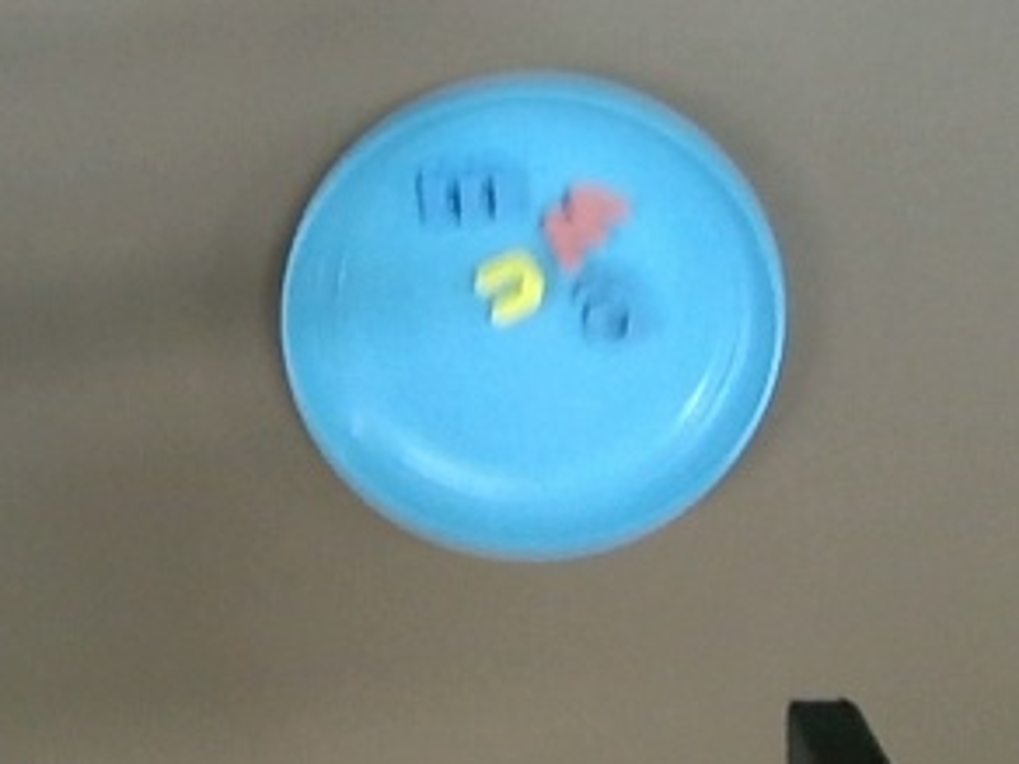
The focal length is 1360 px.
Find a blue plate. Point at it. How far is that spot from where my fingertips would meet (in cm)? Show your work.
Where the fingertips would meet: pixel (393, 723), depth ≈ 16.4 cm
Blue plate: pixel (532, 294), depth ≈ 54.3 cm
Ahead = object depth − fingertip depth = 54.3 − 16.4 = 37.9 cm
Right of the fingertips ≈ 3.1 cm
Down from the fingertips ≈ -3.5 cm
Straight-line distance = √(ahead² + right² + down²) = √(37.9² + 3.1² + (-3.5)²) = 38.2 cm
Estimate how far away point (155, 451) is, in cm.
57.6
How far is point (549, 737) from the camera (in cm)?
61.0
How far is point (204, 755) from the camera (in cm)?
61.8
